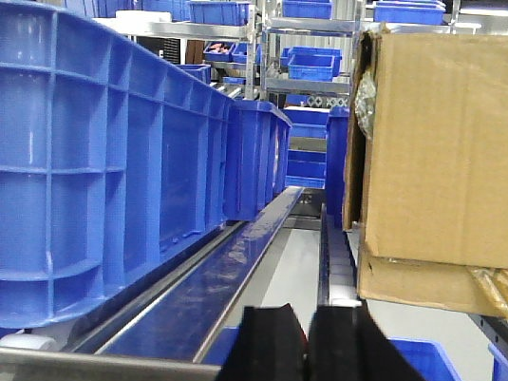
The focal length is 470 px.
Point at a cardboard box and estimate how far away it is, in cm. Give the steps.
Location: (485, 161)
Edges: (482, 314), (492, 35)
Size in pixels = √((492 - 482)² + (314 - 35)²) = 279 px
True size ≈ 19.1 cm
Depth = focal length × true size / size in pixels = 470 × 19.1 / 279 = 32.2 cm
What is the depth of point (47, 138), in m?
0.235
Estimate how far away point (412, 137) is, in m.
0.322
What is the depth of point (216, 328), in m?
0.310
